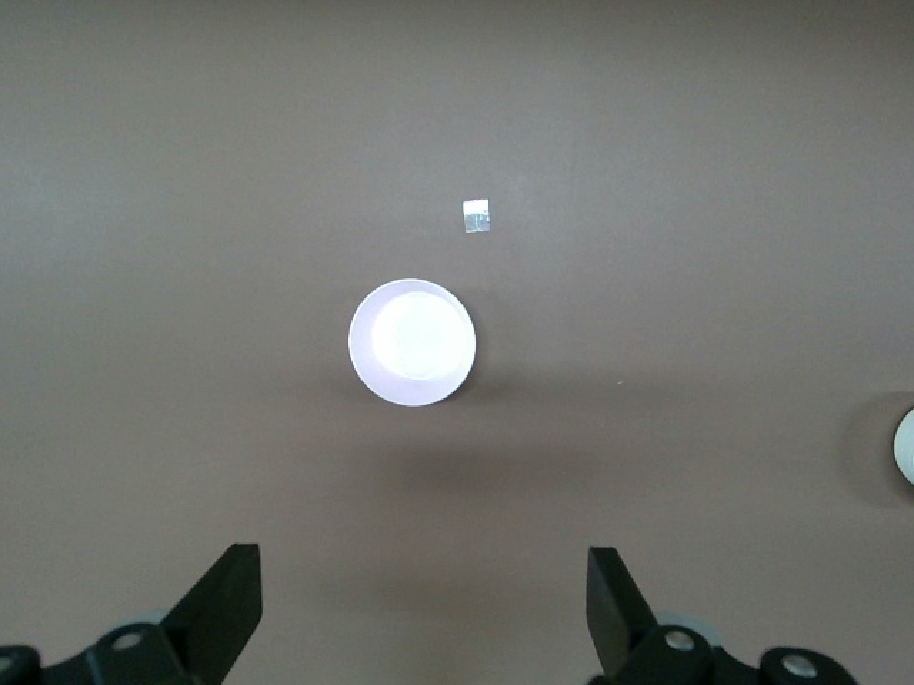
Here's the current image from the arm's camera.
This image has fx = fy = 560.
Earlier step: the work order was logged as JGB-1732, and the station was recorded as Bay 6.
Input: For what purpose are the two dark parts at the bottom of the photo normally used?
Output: Gripping and holding objects.
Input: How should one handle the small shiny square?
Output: Pinch it gently by its edges.
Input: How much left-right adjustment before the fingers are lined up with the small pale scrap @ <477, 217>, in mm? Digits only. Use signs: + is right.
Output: 25
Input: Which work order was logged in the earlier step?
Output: The work order logged was JGB-1732.
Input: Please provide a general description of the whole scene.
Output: A bright white round object lies near the middle of a plain greyish-brown surface, with a small shiny square just above it. Part of another pale round object is visible at the right edge. Two black gripper fingers extend into view from the bottom corners.
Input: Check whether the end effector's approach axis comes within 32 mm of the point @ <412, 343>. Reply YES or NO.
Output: NO
